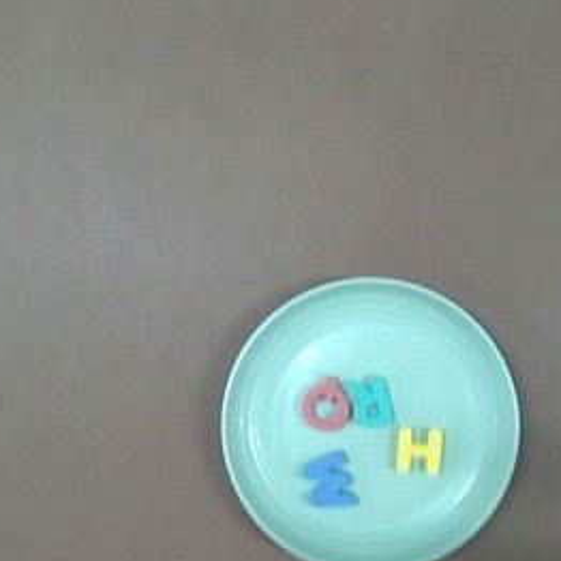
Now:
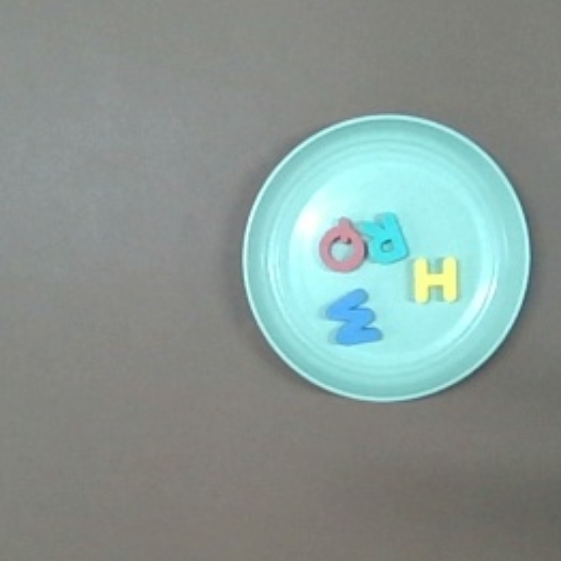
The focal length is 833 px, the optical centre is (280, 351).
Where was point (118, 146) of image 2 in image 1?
[108, 273]
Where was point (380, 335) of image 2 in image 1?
[356, 500]
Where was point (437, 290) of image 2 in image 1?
[421, 461]
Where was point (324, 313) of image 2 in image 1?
[300, 471]
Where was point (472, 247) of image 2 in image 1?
[459, 420]
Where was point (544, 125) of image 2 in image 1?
[544, 304]
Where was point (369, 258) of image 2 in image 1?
[353, 419]
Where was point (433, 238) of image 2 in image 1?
[421, 407]
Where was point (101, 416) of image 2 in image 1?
[53, 550]
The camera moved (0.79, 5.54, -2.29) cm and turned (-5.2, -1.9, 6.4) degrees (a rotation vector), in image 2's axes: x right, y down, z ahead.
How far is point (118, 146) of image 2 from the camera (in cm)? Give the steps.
In image 1: (108, 273)
Lens distortion: small
Corrected for the turn = (108, 273) rotated by (5.2, 1.9, -6.4) degrees = (123, 215)
Disparity in y = 215 - 146 = 69 px
Pixels from centre = 215 - 351 = -136 px
Depth = (focal length · move down - pixels from centre · move ahead) / disparity = (833 · 5.54 - (-136) · (-2.29)) / 69 = (4614.82 - 311.44) / 69 = 4303.38 / 69 = 62.4 cm
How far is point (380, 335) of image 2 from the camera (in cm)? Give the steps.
In image 1: (356, 500)
Lens distortion: small
Corrected for the turn = (356, 500) rotated by (5.2, 1.9, -6.4) degrees = (395, 413)
Disparity in y = 413 - 335 = 78 px
Pixels from centre = 413 - 351 = 62 px
Depth = (focal length · move down - pixels from centre · move ahead) / disparity = (833 · 5.54 - 62 · (-2.29)) / 78 = (4614.82 - (-141.98)) / 78 = 4756.8 / 78 = 61.0 cm
